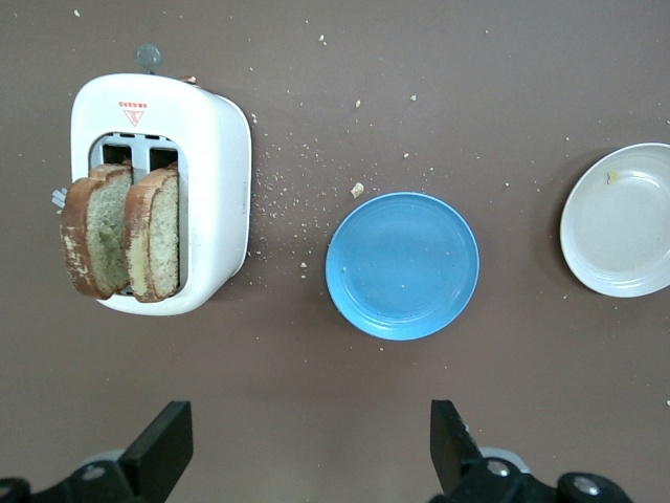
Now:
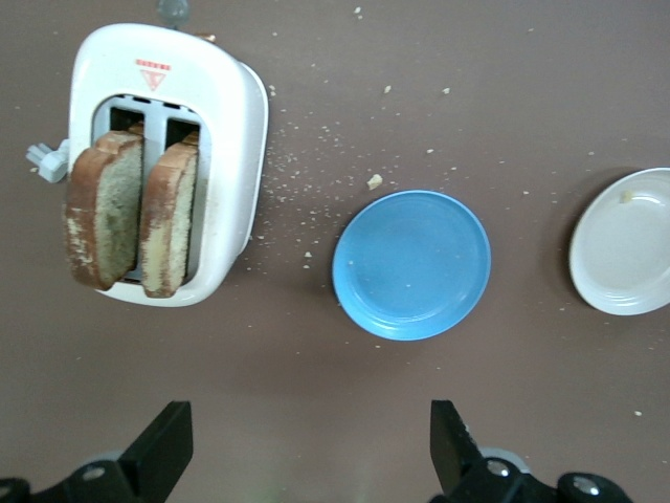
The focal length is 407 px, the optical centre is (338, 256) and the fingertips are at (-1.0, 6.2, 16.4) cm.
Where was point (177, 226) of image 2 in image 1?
[161, 239]
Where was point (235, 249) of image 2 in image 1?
[227, 261]
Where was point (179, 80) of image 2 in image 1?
[155, 114]
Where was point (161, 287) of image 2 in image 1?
[148, 291]
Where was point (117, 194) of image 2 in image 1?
[108, 215]
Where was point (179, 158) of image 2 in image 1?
[157, 179]
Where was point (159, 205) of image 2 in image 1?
[137, 218]
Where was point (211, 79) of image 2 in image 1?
[182, 110]
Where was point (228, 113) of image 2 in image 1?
[201, 138]
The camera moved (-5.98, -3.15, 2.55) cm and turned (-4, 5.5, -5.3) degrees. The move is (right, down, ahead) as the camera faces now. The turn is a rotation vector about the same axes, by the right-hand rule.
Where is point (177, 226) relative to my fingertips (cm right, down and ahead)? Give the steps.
Same point in image 1: (161, 239)
Lens distortion: small
With the camera's turn undone = (161, 239) rotated by (4, -5.5, 5.3) degrees = (115, 190)
Disparity in x = 115 - 177 = -62 px
Pixels from centre = 115 - 338 = -223 px
Depth = (focal length · move right - pixels from centre · move ahead) / disparity = (407 · (-5.98) - (-223) · 2.55) / (-62) = (-2433.86 - (-568.65)) / (-62) = -1865.21 / (-62) = 30.1 cm
Right of the camera = (x - centre x) · depth / focal length = (177 - 338) · 30.1 / 407 = -11.9 cm
Down from the camera = (y - centre y) · depth / focal length = (226 - 256) · 30.1 / 407 = -2.2 cm
From the fingertips = (right, down, depth) - fingertips = (-11.9, -2.2, 30.1) - (-1.0, 6.2, 16.4) = (-10.9, -8.4, 13.7) cm
If I closed now, would that point be between the fingertips? no
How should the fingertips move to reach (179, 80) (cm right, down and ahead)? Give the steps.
Same point in image 1: (155, 114)
Lens distortion: small
With the camera's turn undone = (155, 114) rotated by (4, -5.5, 5.3) degrees = (116, 54)
Disparity in x = 116 - 179 = -63 px
Pixels from centre = 116 - 338 = -222 px
Depth = (focal length · move right - pixels from centre · move ahead) / disparity = (407 · (-5.98) - (-222) · 2.55) / (-63) = (-2433.86 - (-566.1)) / (-63) = -1867.76 / (-63) = 29.6 cm
Right of the camera ≈ -11.7 cm
Down from the camera ≈ -12.9 cm
From the fingertips = (right, down, depth) - fingertips = (-11.7, -12.9, 29.6) - (-1.0, 6.2, 16.4) = (-10.7, -19.1, 13.2) cm
If I closed now, would that point be between the fingertips? no
